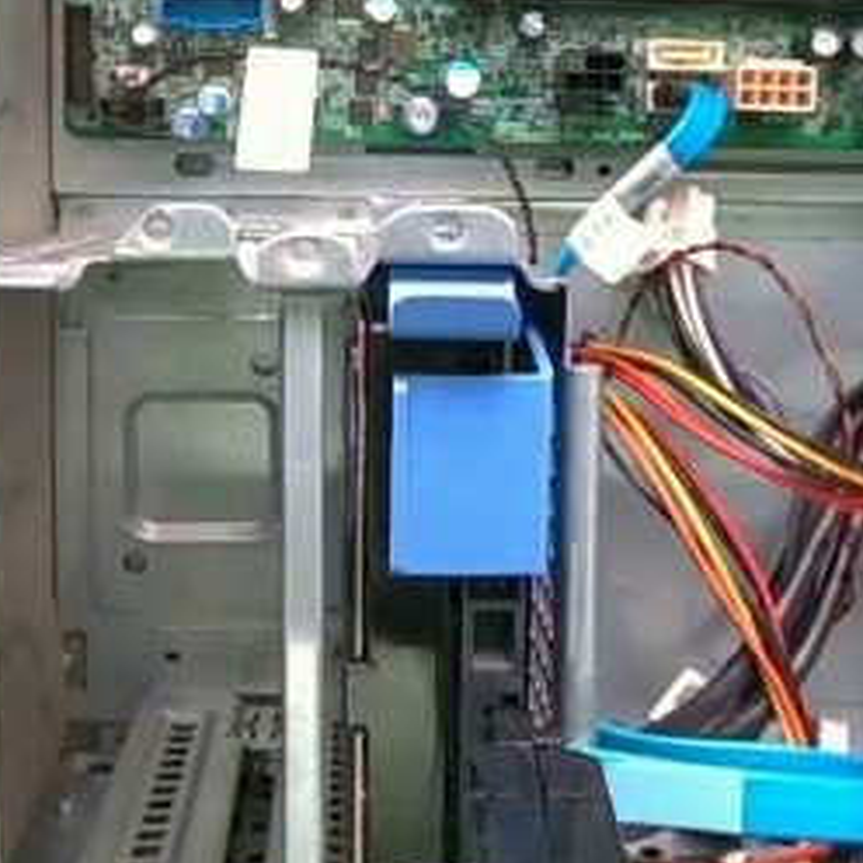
A grasp on the blue bracket at column 468, row 436 requires a jaw opening of about 2.1 cm.
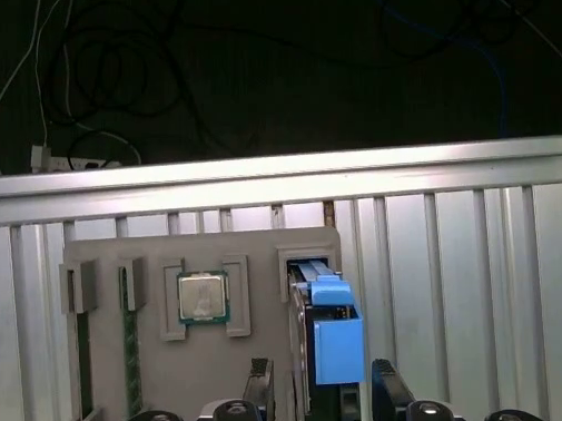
A grasp on the processor chip at column 201, row 290 requires a jaw opening of about 3.4 cm.
